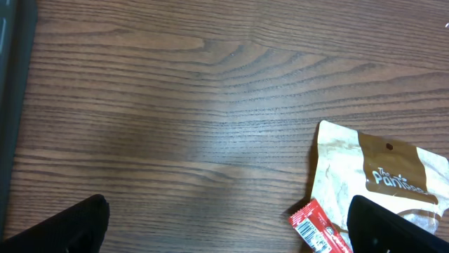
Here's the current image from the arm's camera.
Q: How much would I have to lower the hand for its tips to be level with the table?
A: I'd estimate 12.8 cm.
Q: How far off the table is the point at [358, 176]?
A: Its height is 2.6 cm.
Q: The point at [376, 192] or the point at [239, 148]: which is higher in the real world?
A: It's the point at [376, 192].
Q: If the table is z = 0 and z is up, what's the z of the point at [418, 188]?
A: Its height is 2.7 cm.
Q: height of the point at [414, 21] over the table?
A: Its height is 0.0 cm.
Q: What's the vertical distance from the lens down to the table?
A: It's 22.4 cm up.
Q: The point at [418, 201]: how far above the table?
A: It's 3.6 cm up.
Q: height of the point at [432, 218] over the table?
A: Its height is 3.7 cm.
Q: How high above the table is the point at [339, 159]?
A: Its height is 1.9 cm.
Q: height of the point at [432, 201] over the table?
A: Its height is 3.5 cm.
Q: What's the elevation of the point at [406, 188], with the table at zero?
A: Its height is 3.1 cm.
